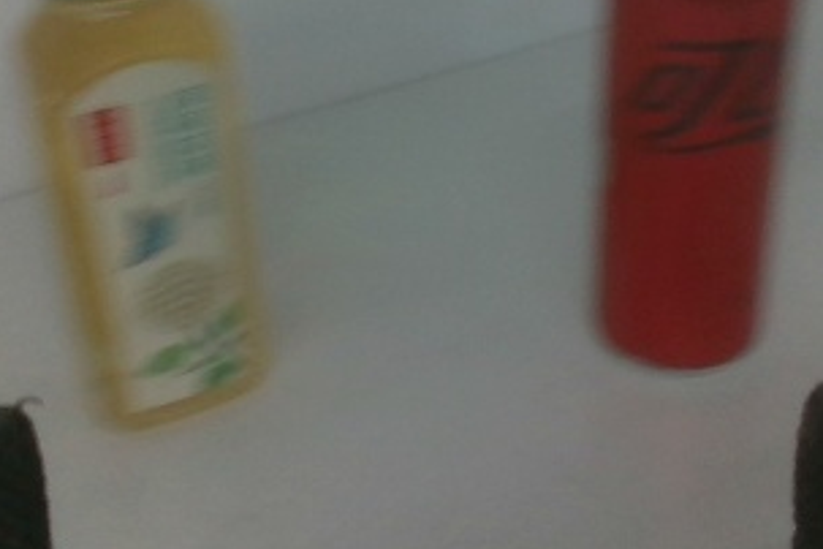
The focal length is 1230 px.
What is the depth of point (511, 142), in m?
0.585
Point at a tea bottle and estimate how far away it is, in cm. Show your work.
Position in the image: (139, 148)
Edge pixels: (40, 123), (232, 83)
Size in the image = sqrt((232 - 40)**2 + (123 - 83)**2) = 196 px
Real size ~ 5.8 cm
Depth = focal length * real size / size in the image = 1230 * 5.8 / 196 = 36.4 cm
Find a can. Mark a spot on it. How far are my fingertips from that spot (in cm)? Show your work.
Where the fingertips would meet: at (420, 491), depth ~ 11.9 cm
Can: at (693, 129), depth ~ 36.5 cm
Ahead = object depth - fingertip depth = 36.5 - 11.9 = 24.6 cm
Right of the fingertips ~ 8.9 cm
Down from the fingertips ~ -4.4 cm
Total distance = sqrt(ahead**2 + right**2 + down**2) = sqrt(24.6**2 + 8.9**2 + (-4.4)**2) = 26.5 cm
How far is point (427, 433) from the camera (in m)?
0.401
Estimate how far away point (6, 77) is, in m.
0.554
